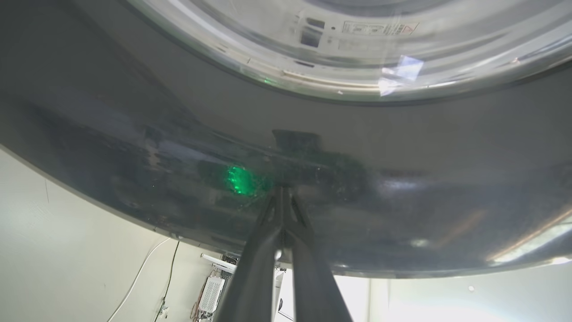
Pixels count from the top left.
Q: Say the depth of the spot at pixel (x=87, y=267). Give it in centimetres. Round it. Don't use digits.
A: fifty-nine centimetres
